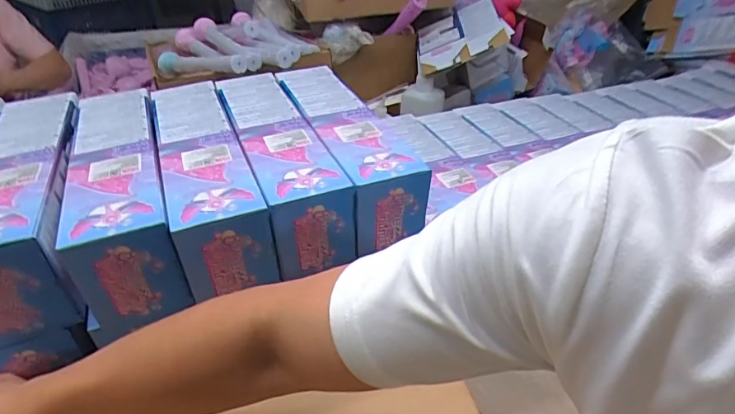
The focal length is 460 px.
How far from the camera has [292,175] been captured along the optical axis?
47.9 cm

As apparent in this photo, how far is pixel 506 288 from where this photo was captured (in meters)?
0.211

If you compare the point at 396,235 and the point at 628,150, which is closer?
the point at 628,150

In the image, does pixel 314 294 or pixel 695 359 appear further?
pixel 314 294

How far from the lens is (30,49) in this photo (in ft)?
4.614

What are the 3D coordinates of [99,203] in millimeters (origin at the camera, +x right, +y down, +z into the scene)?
(-249, -3, 430)

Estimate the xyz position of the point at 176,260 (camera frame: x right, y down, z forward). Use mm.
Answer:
(-178, 50, 434)

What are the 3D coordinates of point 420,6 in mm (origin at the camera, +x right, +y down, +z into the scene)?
(121, -455, 1053)

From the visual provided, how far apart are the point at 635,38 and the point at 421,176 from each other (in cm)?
134.1

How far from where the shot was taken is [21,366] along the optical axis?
0.454 m

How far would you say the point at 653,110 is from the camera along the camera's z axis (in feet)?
3.147

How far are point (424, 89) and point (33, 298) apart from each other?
87.9 cm

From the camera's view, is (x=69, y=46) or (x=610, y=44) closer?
(x=610, y=44)

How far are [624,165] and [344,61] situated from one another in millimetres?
974

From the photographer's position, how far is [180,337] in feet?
1.035

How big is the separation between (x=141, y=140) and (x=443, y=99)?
0.808 metres

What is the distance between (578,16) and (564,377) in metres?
1.573

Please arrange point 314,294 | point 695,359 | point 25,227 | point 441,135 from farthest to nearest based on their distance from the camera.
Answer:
1. point 441,135
2. point 25,227
3. point 314,294
4. point 695,359

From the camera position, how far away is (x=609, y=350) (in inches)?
7.32

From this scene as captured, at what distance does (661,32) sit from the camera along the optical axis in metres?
1.375

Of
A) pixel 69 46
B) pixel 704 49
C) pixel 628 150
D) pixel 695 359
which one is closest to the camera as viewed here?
pixel 695 359

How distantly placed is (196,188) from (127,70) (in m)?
1.712

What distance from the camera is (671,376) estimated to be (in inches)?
6.85
